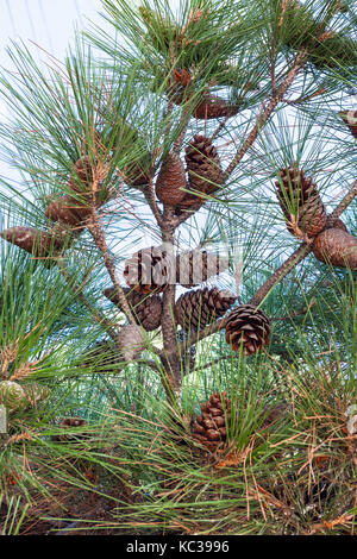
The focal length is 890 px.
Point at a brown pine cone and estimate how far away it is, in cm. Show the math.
Position in the image: (300, 202)
Endpoints: (287, 169), (313, 236)
Apparent size = sqrt((313 - 287)**2 + (236 - 169)**2) = 72 px
True size ~ 8.4 cm
Distance from the camera = focal length * true size / apparent size = 890 * 8.4 / 72 = 103.8 cm
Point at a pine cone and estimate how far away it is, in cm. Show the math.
Position in the image: (200, 173)
Endpoints: (194, 211), (207, 138)
Apparent size = sqrt((207 - 194)**2 + (211 - 138)**2) = 74 px
True size ~ 9.4 cm
Distance from the camera = focal length * true size / apparent size = 890 * 9.4 / 74 = 113.1 cm
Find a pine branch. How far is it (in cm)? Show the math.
Position in the image: (268, 111)
Endpoints: (225, 178), (306, 51)
Apparent size = sqrt((306 - 225)**2 + (178 - 51)**2) = 151 px
True size ~ 19.4 cm
Distance from the camera = focal length * true size / apparent size = 890 * 19.4 / 151 = 114.3 cm
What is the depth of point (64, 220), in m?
1.068
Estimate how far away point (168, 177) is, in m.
1.104
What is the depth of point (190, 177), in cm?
113.6
